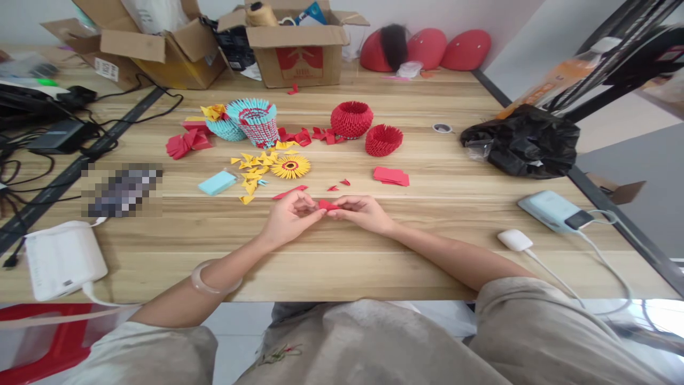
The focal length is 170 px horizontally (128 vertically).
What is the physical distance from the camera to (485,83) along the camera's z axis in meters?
0.63

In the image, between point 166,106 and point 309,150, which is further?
point 166,106

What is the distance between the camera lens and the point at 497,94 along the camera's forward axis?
1.965 feet

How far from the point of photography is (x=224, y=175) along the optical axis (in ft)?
1.19

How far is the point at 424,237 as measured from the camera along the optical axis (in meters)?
0.26

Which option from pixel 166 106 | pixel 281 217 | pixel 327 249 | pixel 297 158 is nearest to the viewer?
pixel 281 217

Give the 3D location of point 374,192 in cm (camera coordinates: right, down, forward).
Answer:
(8.8, -0.8, 36.6)

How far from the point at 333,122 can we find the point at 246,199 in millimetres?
310

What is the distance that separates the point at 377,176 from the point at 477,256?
251 millimetres

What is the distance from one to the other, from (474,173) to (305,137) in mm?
436

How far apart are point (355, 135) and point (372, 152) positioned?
8.2 centimetres

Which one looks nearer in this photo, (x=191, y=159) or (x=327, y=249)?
(x=327, y=249)

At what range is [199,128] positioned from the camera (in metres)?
0.42

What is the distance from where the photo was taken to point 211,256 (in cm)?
29.8

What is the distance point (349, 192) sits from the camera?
367 millimetres

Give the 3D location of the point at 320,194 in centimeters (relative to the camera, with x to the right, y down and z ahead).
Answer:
(-3.2, -0.3, 35.9)

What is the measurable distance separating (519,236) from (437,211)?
0.14 meters

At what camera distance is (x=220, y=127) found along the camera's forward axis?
38.2 centimetres

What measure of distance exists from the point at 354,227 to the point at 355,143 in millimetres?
296

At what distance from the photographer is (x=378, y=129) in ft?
1.26

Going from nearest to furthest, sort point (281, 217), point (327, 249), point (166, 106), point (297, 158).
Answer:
point (281, 217)
point (327, 249)
point (297, 158)
point (166, 106)

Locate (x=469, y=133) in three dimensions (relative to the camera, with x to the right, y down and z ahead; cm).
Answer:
(36.1, -22.3, 44.6)
